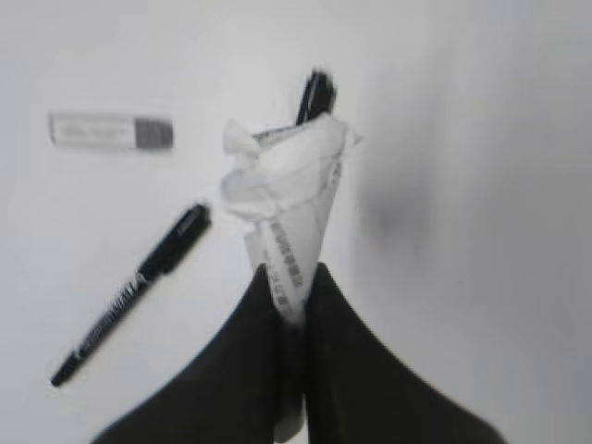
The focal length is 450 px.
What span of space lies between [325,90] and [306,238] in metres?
0.127

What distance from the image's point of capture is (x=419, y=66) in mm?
209

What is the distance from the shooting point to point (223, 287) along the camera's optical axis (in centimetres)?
24.7

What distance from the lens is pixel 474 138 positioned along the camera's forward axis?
0.212 m

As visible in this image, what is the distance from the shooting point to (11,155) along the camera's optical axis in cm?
25.1

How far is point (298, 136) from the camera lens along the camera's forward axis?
0.104 meters

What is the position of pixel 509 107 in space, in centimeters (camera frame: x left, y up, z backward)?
(-9.6, 4.4, -20.7)

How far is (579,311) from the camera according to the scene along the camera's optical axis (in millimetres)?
220

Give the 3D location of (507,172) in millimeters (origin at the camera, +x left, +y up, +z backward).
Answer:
(-98, 15, -213)

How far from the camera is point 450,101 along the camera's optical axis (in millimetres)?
211

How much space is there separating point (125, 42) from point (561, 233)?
0.230 meters

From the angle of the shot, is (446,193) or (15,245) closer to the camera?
(446,193)

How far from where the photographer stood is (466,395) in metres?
0.236

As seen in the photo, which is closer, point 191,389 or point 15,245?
point 191,389

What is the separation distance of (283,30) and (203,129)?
0.062 meters

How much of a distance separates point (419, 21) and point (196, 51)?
10.6 centimetres

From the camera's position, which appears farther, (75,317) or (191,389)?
(75,317)

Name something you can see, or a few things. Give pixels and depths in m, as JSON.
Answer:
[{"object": "waste paper", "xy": [286, 200], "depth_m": 0.099}]
